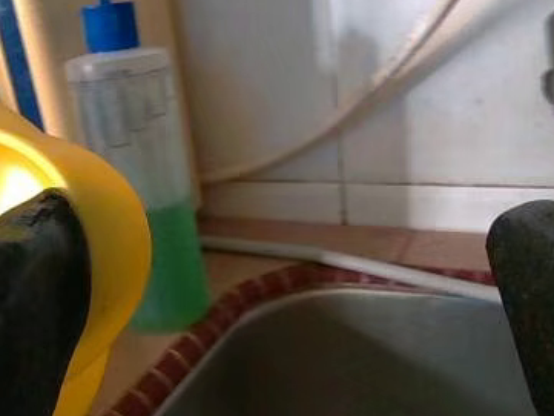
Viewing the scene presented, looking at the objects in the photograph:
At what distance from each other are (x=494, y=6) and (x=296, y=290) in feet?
0.785

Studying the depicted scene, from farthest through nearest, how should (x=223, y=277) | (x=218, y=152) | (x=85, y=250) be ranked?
(x=218, y=152) > (x=223, y=277) > (x=85, y=250)

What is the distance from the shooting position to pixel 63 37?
0.362m

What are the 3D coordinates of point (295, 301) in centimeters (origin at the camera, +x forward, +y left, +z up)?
(44.5, -1.3, -6.7)

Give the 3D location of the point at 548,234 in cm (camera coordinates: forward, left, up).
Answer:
(9.0, -3.9, -0.4)

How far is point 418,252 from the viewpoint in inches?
18.30

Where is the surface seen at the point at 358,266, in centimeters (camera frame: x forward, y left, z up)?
(44.6, -5.8, -4.1)

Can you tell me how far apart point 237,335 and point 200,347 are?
36mm

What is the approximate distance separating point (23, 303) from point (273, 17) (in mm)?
450

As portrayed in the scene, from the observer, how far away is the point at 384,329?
0.439 metres

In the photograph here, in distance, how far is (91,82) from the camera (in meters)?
0.341

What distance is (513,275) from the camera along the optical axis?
0.096 metres

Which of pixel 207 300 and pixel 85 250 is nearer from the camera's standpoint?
pixel 85 250

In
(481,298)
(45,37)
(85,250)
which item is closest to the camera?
(85,250)

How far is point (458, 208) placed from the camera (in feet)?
1.593

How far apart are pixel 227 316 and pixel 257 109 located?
0.186m

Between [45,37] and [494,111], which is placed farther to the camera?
[494,111]

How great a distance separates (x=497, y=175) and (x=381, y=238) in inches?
3.87

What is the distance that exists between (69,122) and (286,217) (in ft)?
0.757

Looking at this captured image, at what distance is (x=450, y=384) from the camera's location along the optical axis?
43.3cm

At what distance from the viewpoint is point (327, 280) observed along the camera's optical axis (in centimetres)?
45.2

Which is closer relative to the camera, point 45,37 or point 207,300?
point 45,37

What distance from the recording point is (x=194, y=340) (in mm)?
391
